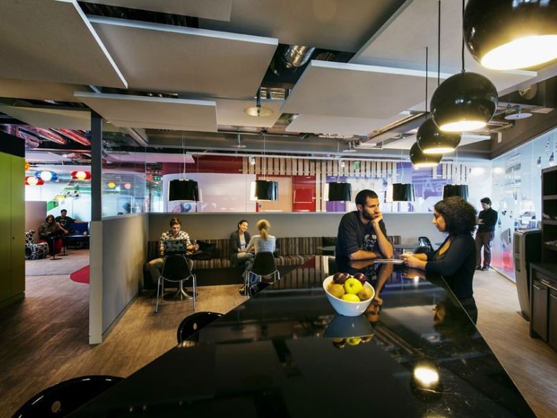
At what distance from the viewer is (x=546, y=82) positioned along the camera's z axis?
4.70 meters

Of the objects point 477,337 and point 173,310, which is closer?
point 477,337

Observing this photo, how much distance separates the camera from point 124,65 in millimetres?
2802

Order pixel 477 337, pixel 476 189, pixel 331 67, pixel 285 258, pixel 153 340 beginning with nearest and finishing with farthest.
pixel 477 337 < pixel 331 67 < pixel 153 340 < pixel 285 258 < pixel 476 189

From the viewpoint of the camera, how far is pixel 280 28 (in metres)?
2.52

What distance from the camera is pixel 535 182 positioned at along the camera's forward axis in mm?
6011

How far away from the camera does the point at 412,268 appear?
9.53 feet

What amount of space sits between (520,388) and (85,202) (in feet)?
53.4

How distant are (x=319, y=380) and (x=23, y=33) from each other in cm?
272

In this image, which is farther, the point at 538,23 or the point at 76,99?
the point at 76,99

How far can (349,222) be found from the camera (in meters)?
3.08

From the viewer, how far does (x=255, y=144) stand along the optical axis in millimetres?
7380

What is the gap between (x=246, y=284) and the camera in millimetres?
5786

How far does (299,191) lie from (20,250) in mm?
7270

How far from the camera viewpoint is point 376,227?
10.5ft

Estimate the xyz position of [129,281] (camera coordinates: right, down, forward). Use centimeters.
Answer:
(-237, 115, 518)

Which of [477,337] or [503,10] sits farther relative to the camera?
[477,337]

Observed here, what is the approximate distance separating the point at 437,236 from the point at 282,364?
823 centimetres

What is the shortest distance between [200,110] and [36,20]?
1.99m

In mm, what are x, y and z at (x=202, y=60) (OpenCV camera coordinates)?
(-637, -1243, 2699)

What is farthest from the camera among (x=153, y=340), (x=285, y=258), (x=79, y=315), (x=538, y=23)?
(x=285, y=258)

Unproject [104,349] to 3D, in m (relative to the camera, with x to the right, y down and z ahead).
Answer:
(-1.96, 1.58, 3.66)

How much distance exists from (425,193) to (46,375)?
1029 cm
